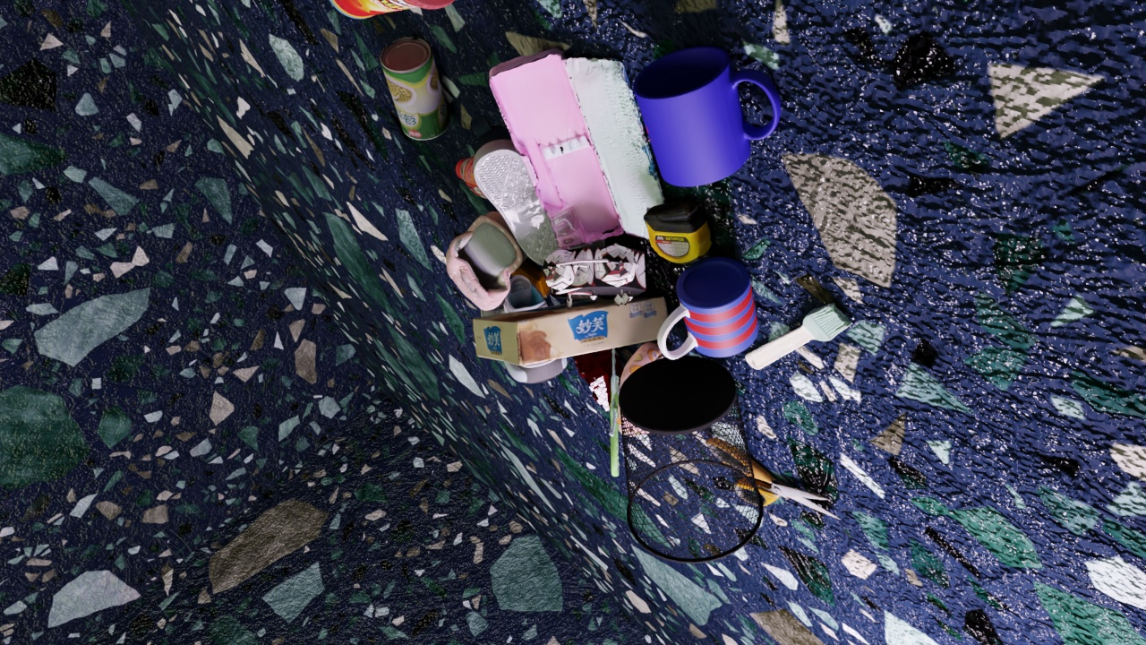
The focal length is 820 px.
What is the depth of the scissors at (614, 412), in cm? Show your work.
Edges: (614, 348), (614, 477)
Physical size across the view ≈ 16.4 cm
Size in pixels = 477 − 348 = 129 px
Depth = focal length × physical size ÷ size in pixels = 820 × 16.4 ÷ 129 = 104.2 cm
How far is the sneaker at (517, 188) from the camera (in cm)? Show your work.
Edges: (479, 139), (551, 253)
Physical size across the view ≈ 16.5 cm
Size in pixels = √((551 − 479)² + (253 − 139)²) = 135 px
Depth = focal length × physical size ÷ size in pixels = 820 × 16.5 ÷ 135 = 100.2 cm
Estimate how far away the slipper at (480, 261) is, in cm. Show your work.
Edges: (452, 239), (505, 299)
Physical size across the view ≈ 11.5 cm
Size in pixels = √((505 − 452)² + (299 − 239)²) = 80 px
Depth = focal length × physical size ÷ size in pixels = 820 × 11.5 ÷ 80 = 117.9 cm
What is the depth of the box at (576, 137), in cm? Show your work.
Edges: (544, 51), (609, 237)
Physical size across the view ≈ 21.1 cm
Size in pixels = √((609 − 544)² + (237 − 51)²) = 197 px
Depth = focal length × physical size ÷ size in pixels = 820 × 21.1 ÷ 197 = 87.8 cm
